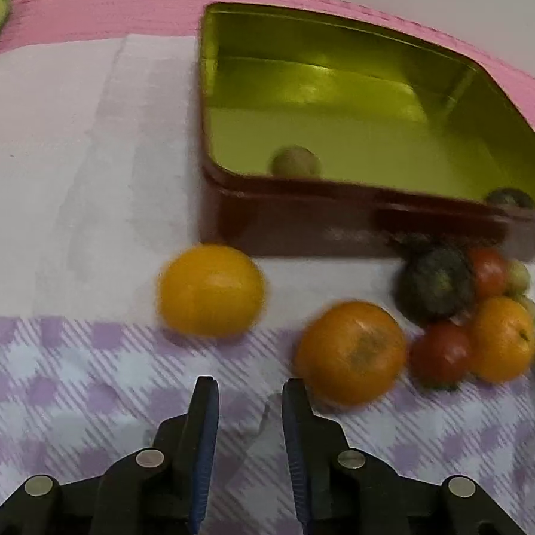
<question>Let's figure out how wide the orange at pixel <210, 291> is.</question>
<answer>3.8 cm</answer>
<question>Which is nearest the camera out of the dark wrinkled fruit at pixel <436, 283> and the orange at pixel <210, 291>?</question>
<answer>the orange</answer>
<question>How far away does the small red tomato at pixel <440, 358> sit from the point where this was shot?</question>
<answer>13.8 cm</answer>
